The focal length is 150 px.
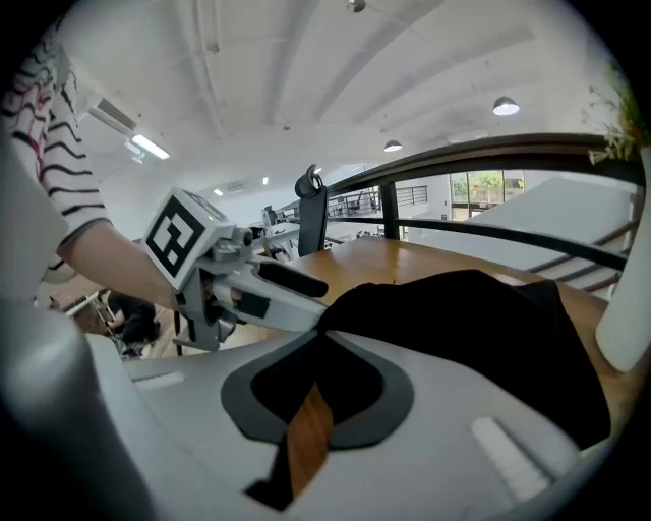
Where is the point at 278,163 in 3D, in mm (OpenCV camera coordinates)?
(-1383, -2860, 4199)

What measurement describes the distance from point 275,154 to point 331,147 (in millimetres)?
1709

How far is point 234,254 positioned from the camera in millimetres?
138

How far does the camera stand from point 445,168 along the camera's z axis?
36.6cm

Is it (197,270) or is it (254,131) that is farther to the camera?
(254,131)

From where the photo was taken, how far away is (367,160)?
4640 mm

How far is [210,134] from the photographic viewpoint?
2.870 metres

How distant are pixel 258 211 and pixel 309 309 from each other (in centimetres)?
544.7

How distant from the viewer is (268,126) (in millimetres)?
3359

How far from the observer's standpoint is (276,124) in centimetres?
337.5

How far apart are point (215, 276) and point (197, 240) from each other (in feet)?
0.110

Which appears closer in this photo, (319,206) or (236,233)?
(236,233)

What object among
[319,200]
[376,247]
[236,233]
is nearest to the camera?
[236,233]

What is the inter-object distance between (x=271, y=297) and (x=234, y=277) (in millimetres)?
35

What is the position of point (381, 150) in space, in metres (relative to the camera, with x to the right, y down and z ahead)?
(1.974, -3.608, 4.421)

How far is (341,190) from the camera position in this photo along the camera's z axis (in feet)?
3.073

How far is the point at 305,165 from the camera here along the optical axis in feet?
14.519
